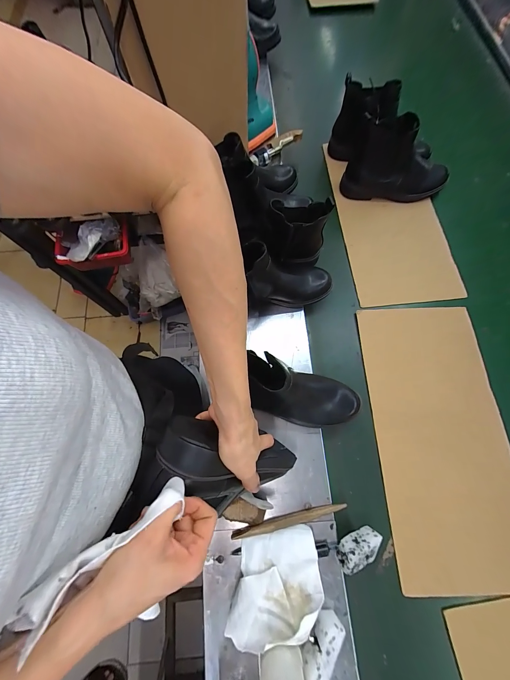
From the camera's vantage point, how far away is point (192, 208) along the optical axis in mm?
191

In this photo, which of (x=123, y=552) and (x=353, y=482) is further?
(x=353, y=482)

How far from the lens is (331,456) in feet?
1.688

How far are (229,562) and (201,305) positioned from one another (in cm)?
45.5

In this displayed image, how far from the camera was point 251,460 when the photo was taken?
0.277 metres

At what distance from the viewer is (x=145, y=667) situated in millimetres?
1002

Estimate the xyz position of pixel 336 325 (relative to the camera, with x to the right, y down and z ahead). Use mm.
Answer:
(188, -35, 609)

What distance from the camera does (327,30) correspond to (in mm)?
1167

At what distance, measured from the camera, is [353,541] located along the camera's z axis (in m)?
0.420

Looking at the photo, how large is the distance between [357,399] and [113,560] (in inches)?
16.02

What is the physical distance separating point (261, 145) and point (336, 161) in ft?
0.721

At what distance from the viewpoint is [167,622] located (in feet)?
3.346

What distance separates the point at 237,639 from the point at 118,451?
36.0cm

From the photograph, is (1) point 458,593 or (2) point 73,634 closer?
(2) point 73,634

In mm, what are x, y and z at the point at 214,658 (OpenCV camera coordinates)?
(-64, 493, 410)

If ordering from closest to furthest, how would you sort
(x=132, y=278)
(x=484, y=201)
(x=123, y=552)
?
(x=123, y=552) < (x=484, y=201) < (x=132, y=278)

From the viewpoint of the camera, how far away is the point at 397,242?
2.260ft

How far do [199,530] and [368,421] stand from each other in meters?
0.395

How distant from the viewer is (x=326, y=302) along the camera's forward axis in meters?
0.623

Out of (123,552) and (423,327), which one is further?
(423,327)

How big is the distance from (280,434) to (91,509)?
1.070 feet

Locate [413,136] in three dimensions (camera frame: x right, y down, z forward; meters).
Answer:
(0.344, -0.443, 0.576)

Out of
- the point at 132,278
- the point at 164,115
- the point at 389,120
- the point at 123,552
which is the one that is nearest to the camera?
the point at 164,115
